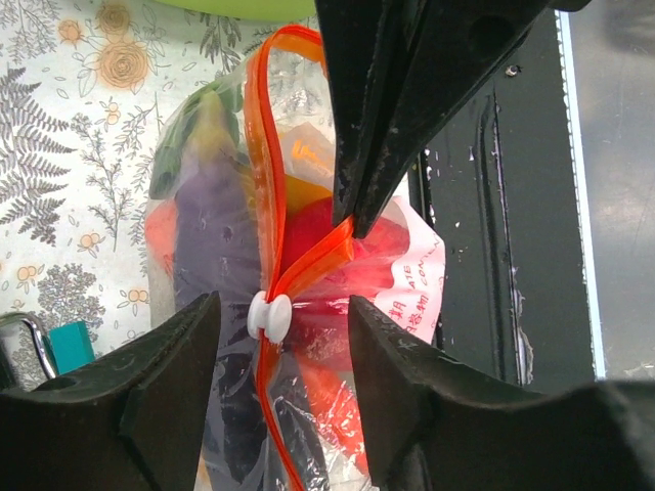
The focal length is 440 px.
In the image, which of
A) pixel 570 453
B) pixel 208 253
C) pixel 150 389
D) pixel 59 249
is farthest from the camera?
pixel 59 249

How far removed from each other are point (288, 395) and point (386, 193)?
8.1cm

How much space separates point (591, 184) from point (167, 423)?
15.64 inches

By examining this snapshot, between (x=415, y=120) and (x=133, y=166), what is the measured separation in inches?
12.51

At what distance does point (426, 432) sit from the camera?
0.063 metres

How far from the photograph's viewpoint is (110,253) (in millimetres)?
350

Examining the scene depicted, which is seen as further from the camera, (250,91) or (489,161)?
(489,161)

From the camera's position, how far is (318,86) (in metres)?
0.372

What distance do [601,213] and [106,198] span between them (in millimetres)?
408

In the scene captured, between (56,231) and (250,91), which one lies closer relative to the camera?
(250,91)

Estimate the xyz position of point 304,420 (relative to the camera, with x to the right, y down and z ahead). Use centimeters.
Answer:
(-0.9, 6.3, 15.6)

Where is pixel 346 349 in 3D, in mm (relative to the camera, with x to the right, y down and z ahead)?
(6, 38, 162)

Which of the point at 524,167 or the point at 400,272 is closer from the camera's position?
the point at 400,272

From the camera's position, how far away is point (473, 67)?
0.085 metres

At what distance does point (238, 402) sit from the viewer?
150 millimetres

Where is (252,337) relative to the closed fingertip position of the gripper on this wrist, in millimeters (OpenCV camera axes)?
(-11, 11, 2)

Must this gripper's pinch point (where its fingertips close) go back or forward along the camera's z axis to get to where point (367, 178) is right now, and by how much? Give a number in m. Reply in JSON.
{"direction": "back", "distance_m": 0.029}

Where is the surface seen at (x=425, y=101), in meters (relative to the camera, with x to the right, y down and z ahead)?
(0.020, -0.030, 0.094)

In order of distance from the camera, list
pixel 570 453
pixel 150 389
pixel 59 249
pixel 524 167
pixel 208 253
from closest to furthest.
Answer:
pixel 570 453, pixel 150 389, pixel 208 253, pixel 59 249, pixel 524 167

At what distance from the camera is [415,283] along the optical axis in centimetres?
17.1

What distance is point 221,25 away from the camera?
1.212ft

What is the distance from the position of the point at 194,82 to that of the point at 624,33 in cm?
36.3

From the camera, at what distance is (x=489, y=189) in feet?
1.227

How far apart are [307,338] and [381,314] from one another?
0.046 m

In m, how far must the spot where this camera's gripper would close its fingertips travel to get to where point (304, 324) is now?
0.017

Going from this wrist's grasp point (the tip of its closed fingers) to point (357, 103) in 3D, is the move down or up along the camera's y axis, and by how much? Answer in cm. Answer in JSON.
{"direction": "up", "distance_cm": 5.3}

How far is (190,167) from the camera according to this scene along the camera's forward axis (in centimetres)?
18.4
